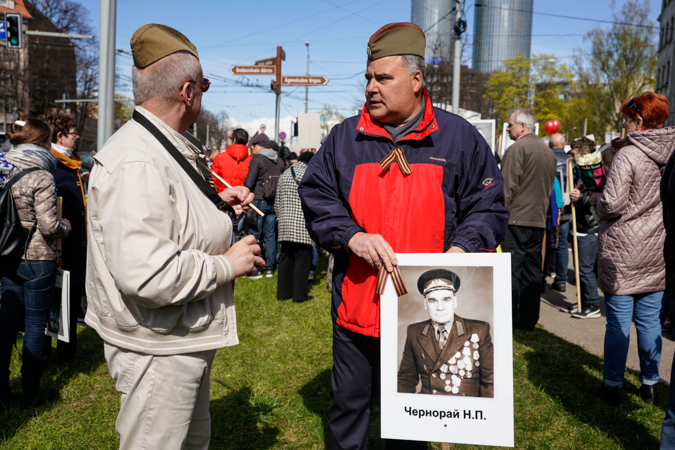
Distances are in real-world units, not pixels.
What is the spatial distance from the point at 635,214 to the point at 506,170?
2007 mm

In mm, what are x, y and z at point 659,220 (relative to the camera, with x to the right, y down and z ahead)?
(2381, -31, 3863)

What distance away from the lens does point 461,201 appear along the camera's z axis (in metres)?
2.42

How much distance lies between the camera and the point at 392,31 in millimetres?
2400

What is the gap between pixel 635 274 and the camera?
3.79 meters

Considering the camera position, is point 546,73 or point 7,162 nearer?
point 7,162

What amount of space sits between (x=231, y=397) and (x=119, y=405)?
32.9 inches

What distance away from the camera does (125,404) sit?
6.48 feet

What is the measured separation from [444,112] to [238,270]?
4.15ft

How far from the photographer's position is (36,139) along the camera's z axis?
395 centimetres

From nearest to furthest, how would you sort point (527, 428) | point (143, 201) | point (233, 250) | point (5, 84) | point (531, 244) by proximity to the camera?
point (143, 201)
point (233, 250)
point (527, 428)
point (531, 244)
point (5, 84)

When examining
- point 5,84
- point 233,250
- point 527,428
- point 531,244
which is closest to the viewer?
point 233,250

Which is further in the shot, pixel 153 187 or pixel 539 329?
pixel 539 329

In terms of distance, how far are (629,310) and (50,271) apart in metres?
4.35

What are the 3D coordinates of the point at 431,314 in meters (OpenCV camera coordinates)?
(0.38, 0.36, 2.10)

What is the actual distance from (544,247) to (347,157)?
4.91m

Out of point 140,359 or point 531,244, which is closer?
point 140,359

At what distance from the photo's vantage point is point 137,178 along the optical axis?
1.74 metres

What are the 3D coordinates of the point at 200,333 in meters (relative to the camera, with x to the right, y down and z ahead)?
(-0.52, 0.41, 1.99)

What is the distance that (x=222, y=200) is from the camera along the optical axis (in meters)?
2.11

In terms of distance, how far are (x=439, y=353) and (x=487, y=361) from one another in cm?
19

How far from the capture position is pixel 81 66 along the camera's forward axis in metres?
45.3

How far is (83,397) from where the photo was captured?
414cm
